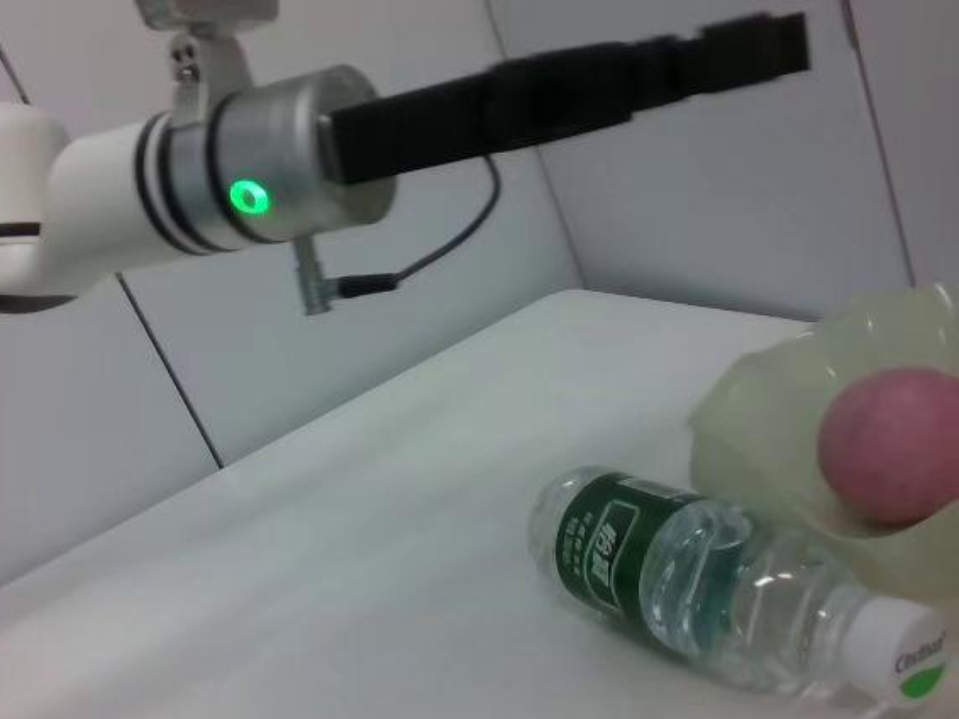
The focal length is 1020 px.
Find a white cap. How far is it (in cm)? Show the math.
Position in the image: (897, 652)
Opposite edges: (874, 695), (919, 604)
Size in the image = sqrt((919 - 874)^2 + (695 - 604)^2) = 102 px
True size ≈ 3.1 cm
Depth = focal length * true size / size in the image = 1020 * 3.1 / 102 = 31.0 cm
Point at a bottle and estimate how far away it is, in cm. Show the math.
Position in the image: (727, 589)
Opposite edges: (704, 670), (769, 520)
Size in the image = sqrt((769 - 704)^2 + (670 - 520)^2) = 163 px
True size ≈ 5.9 cm
Depth = focal length * true size / size in the image = 1020 * 5.9 / 163 = 36.9 cm
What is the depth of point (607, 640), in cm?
43.8
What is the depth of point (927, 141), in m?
0.505
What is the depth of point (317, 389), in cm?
87.3
